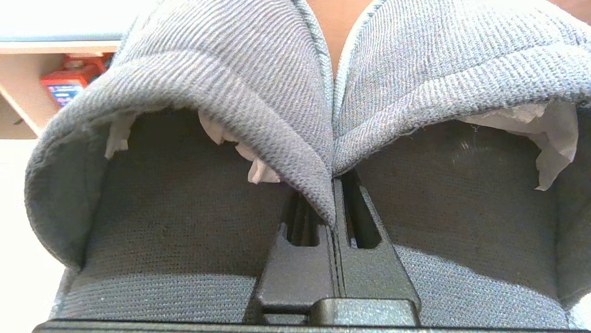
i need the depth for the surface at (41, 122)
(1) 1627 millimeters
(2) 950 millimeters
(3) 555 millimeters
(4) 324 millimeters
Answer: 2
